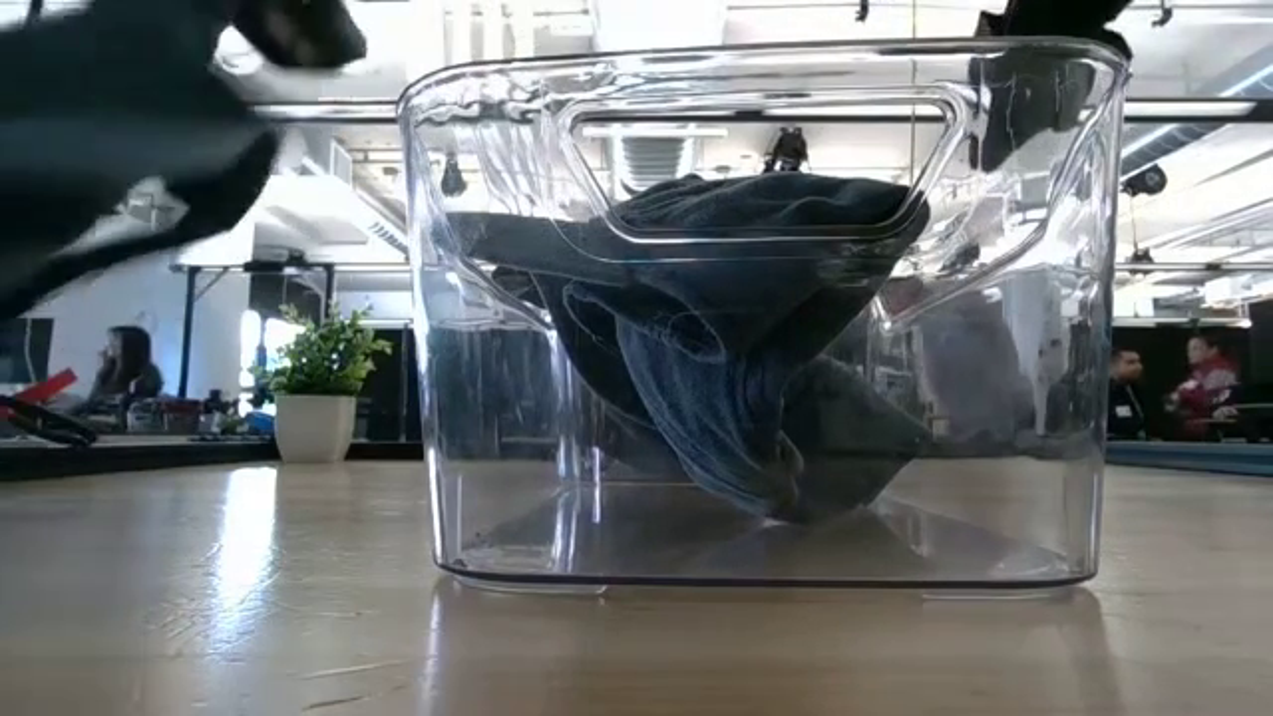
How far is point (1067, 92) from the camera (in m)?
0.253
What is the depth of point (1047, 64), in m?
0.206
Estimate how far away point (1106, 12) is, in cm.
20.3
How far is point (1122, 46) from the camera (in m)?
0.280
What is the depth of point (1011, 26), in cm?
21.0
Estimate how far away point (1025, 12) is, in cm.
20.8
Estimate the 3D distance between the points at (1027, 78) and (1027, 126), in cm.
5.0
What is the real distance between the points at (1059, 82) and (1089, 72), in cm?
1.1
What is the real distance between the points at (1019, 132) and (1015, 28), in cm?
5.2
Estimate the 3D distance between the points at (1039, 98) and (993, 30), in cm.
4.0
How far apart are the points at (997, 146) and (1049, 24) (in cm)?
5.2
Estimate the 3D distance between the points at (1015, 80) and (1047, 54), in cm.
1.1
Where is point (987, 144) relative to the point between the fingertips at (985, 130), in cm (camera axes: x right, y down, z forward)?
1.1, -0.1, 1.9
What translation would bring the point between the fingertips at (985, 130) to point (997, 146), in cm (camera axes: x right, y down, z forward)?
1.4, 0.0, 1.8
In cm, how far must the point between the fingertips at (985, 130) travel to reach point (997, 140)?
2.4
